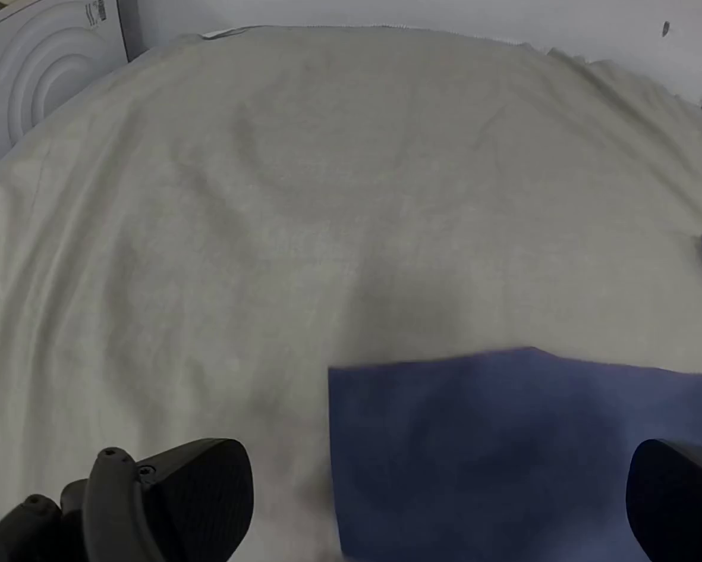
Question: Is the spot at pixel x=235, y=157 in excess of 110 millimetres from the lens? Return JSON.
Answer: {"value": true}

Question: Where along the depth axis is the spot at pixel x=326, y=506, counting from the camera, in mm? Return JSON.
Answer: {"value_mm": 104}

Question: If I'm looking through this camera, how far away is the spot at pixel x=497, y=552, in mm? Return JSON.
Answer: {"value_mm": 85}

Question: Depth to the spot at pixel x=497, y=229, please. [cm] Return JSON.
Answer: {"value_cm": 18.1}

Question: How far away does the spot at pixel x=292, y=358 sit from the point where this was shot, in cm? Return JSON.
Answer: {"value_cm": 14.3}

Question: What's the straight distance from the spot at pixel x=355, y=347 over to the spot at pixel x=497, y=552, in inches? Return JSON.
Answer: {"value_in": 3.9}

